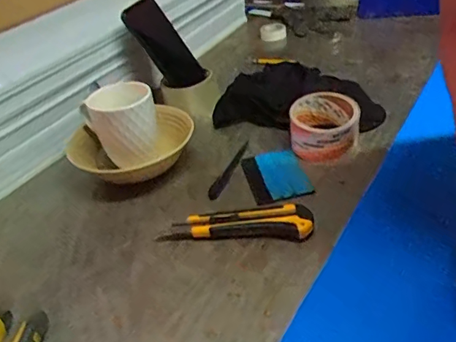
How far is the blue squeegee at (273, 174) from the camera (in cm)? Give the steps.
Edge pixels: (247, 182), (303, 169)
Actual span parallel to the image plane ≈ 7.3 cm
Span in the image = sqrt((303 - 247)^2 + (182 - 169)^2) = 57 px
Focal length ≈ 480 px
Depth = focal length * actual span / span in the image = 480 * 7.3 / 57 = 61.5 cm
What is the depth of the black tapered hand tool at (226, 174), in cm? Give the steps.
Edge pixels: (248, 143), (208, 198)
Actual span parallel to the image plane ≈ 8.9 cm
Span in the image = sqrt((248 - 208)^2 + (198 - 143)^2) = 68 px
Depth = focal length * actual span / span in the image = 480 * 8.9 / 68 = 62.8 cm
